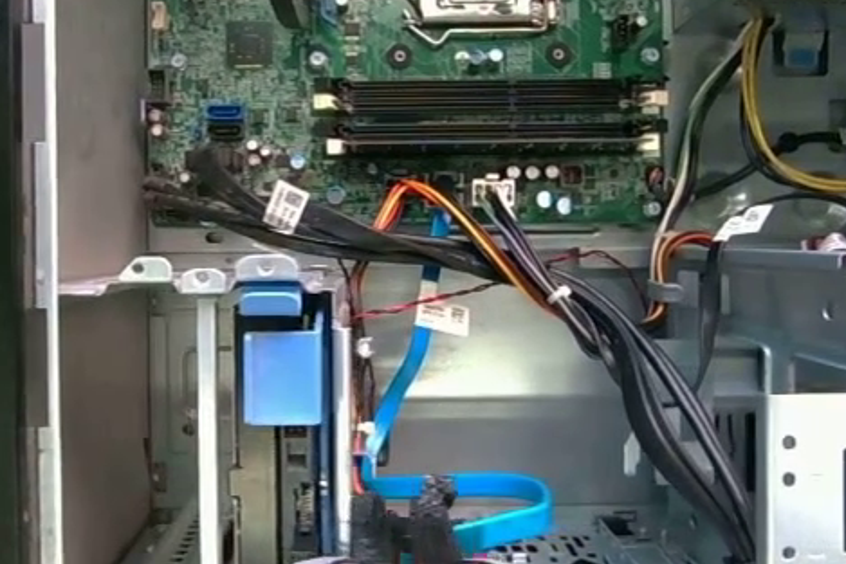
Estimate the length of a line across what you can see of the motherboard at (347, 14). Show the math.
Physical size ≈ 24.2 cm
Opposite edges: (148, 14), (661, 14)
Apparent size = 661 - 148 = 513 px
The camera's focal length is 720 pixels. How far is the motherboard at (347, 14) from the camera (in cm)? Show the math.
Distance = focal length · physical size / apparent size = 720 · 24.2 / 513 = 34.0 cm
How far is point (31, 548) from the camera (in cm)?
18.8
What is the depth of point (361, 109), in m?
0.327
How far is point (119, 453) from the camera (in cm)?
30.1
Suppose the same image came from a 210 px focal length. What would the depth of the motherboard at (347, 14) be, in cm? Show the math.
Distance = focal length · physical size / apparent size = 210 · 24.2 / 513 = 9.9 cm
